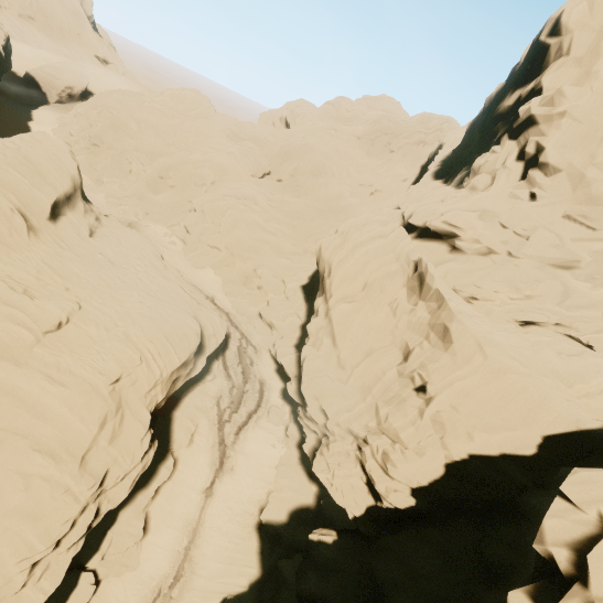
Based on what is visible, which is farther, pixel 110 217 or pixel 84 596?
pixel 110 217

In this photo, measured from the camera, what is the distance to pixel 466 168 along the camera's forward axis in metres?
25.0

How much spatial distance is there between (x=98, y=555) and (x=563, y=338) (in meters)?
28.4

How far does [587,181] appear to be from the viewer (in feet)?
62.0

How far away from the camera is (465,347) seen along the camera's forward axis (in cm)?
1695

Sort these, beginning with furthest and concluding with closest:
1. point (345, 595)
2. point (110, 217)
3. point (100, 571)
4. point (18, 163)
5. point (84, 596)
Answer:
1. point (110, 217)
2. point (18, 163)
3. point (100, 571)
4. point (84, 596)
5. point (345, 595)

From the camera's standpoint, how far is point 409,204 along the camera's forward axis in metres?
26.1

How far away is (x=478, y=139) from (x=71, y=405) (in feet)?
95.6

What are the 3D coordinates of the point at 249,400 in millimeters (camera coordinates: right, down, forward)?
(-4501, 8412, 30363)

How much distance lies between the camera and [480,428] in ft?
53.1

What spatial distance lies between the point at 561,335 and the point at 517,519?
1268 centimetres

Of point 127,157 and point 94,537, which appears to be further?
point 127,157

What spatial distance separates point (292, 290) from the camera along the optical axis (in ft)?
119

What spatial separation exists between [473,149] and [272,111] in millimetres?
51670

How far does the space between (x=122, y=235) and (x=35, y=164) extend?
7172 mm

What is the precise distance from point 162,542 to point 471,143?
35.2 m

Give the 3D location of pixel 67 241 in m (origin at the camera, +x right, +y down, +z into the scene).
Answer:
(-15.61, -4.01, 22.71)

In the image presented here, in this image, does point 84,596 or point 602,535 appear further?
point 84,596

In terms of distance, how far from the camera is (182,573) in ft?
70.9

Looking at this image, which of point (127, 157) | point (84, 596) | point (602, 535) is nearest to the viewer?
point (602, 535)

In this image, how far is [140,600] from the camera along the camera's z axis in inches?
797

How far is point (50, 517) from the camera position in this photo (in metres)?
14.0

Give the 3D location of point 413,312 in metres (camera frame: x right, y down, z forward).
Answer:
(6.34, 0.57, 20.38)
